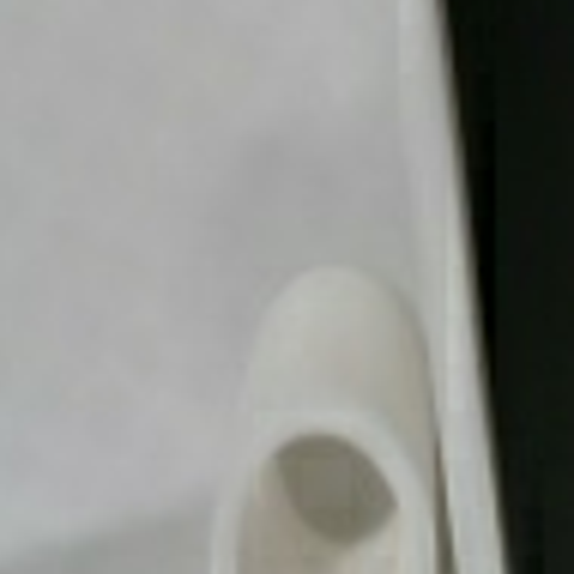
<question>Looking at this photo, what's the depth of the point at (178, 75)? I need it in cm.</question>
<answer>Depth: 15.6 centimetres.</answer>
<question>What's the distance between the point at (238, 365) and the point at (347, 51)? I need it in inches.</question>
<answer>~1.5 inches</answer>
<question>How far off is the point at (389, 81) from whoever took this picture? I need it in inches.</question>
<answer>5.9 inches, roughly.</answer>
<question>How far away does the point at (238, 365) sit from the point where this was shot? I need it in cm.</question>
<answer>Somewhere near 16.6 centimetres.</answer>
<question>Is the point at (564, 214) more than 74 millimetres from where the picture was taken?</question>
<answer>yes</answer>
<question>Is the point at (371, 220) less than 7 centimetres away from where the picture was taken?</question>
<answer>no</answer>
